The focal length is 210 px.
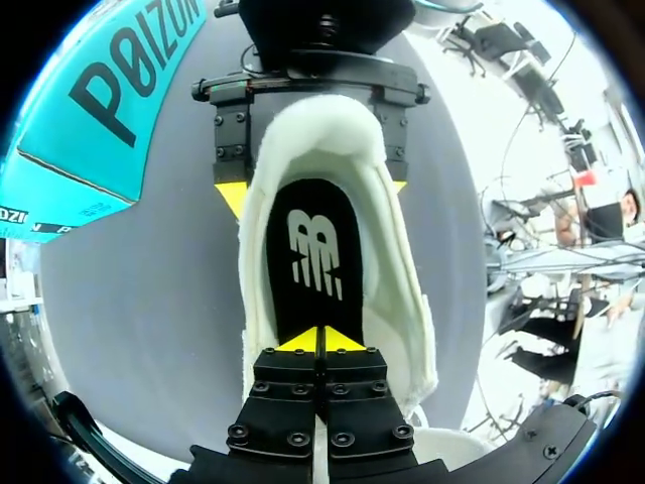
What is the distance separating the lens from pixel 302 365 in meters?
0.076

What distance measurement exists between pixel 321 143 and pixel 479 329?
0.269 meters

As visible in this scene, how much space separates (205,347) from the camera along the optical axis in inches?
5.96

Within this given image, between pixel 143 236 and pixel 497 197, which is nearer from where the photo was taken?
pixel 143 236

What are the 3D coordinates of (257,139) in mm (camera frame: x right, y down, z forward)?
(-59, -98, 170)

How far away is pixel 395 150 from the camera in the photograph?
0.118 m

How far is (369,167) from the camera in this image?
0.084 m

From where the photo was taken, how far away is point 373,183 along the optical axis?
0.089 metres

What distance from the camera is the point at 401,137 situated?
0.115 meters

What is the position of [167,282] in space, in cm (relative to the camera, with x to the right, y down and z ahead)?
(-13.6, 3.1, 15.0)

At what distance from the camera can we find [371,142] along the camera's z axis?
0.073 metres

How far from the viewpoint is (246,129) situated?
0.105 m

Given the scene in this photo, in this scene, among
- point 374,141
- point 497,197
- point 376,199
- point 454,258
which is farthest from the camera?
point 497,197

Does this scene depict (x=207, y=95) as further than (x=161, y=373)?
No

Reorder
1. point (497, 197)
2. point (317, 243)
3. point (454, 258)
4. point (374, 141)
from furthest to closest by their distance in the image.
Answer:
point (497, 197) > point (454, 258) > point (317, 243) > point (374, 141)

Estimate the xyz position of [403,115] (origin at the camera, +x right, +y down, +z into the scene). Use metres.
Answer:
(0.050, -0.082, 0.107)

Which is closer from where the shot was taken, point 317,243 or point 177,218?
point 317,243

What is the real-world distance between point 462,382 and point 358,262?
0.778 ft

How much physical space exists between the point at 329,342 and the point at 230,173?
107mm

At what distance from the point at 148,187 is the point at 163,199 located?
2.8cm

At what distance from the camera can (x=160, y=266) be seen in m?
0.149

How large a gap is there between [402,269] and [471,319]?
180 millimetres

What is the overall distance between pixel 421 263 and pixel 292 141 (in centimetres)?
16.6
